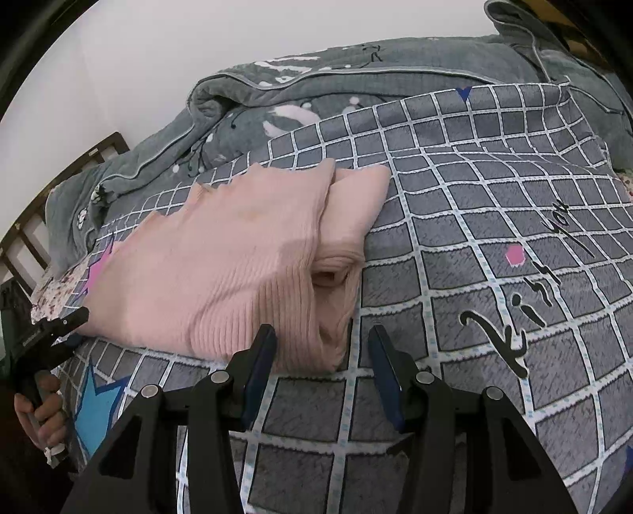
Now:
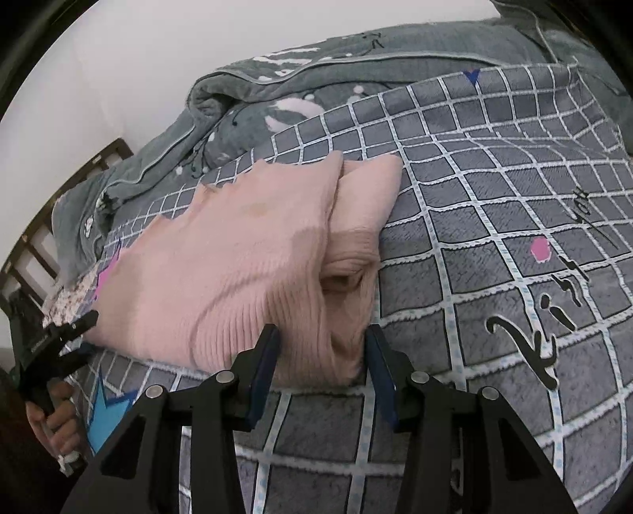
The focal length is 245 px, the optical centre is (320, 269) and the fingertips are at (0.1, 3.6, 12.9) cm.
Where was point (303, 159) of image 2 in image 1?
[297, 164]
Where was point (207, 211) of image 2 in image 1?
[202, 210]
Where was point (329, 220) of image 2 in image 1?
[320, 223]
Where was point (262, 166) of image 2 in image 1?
[257, 169]
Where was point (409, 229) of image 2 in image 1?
[393, 233]
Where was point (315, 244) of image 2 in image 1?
[306, 248]
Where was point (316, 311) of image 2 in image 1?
[306, 308]
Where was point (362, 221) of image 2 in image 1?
[349, 225]
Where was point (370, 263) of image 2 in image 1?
[355, 262]
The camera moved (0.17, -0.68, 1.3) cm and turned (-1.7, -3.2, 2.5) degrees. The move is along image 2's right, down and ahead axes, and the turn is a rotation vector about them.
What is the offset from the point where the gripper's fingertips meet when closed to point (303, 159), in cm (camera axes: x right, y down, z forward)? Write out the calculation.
Match in image 1: (297, 164)
Lens distortion: small
Corrected for the turn = (297, 164) rotated by (1.7, 3.2, -2.5) degrees = (306, 157)
Shift in x = 306 - 303 = 3 px, too small to triangulate
Depth ≈ 30.0 cm
Right of the camera ≈ -2.3 cm
Down from the camera ≈ -14.6 cm
Offset = (right, down, depth) - fingertips = (-2.3, -14.6, 30.0) - (0.1, 3.6, 12.9) = (-2.4, -18.2, 17.1) cm
Between the fingers? no
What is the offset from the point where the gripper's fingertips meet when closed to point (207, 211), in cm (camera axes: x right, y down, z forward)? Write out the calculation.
Match in image 1: (202, 210)
Lens distortion: too large to triangulate
Depth ≈ 28.1 cm
Right of the camera ≈ -14.4 cm
Down from the camera ≈ -7.4 cm
Offset = (right, down, depth) - fingertips = (-14.4, -7.4, 28.1) - (0.1, 3.6, 12.9) = (-14.5, -11.0, 15.2) cm
Between the fingers? no
